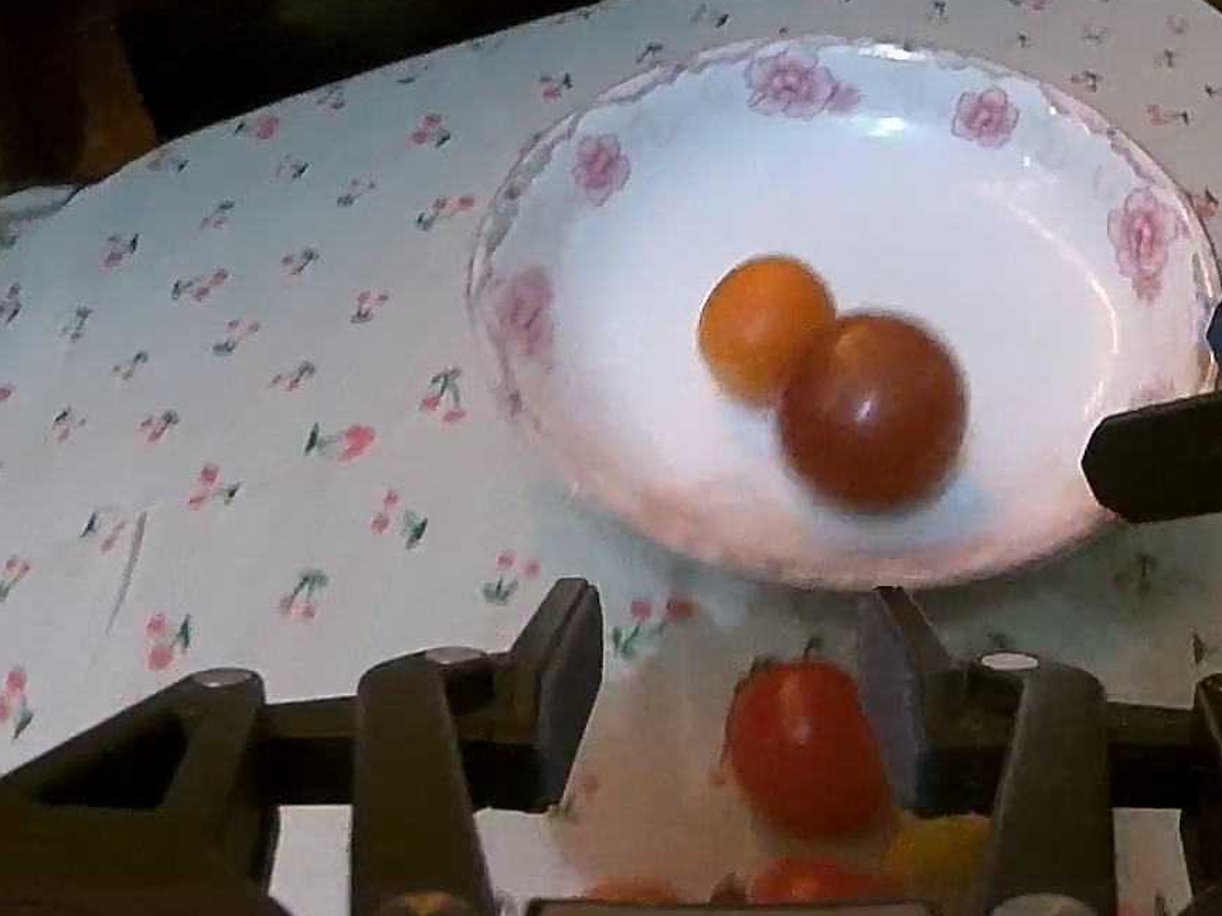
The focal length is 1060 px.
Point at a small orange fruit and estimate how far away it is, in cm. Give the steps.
Pixel: (762, 326)
Edge pixels: (716, 383), (803, 263)
Apparent size = √((803 − 716)² + (383 − 263)²) = 148 px
Actual size ≈ 3.4 cm
Depth = focal length × actual size ÷ apparent size = 1060 × 3.4 ÷ 148 = 24.4 cm
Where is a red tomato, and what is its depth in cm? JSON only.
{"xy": [804, 748], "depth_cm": 17.7}
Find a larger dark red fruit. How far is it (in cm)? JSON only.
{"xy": [872, 432], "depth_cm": 20.6}
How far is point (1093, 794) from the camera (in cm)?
8.0
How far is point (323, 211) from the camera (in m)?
0.308
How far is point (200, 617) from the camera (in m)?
0.216
